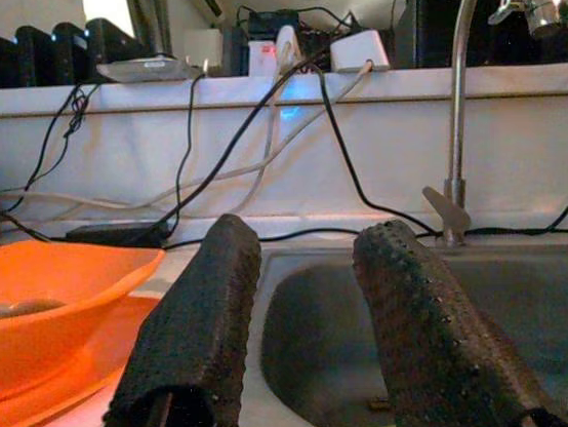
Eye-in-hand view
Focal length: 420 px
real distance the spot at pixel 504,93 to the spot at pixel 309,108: 0.259m
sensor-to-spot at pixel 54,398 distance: 0.218m
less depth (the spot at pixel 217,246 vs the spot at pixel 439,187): the spot at pixel 217,246
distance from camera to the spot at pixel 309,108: 0.570m
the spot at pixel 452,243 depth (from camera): 0.535m
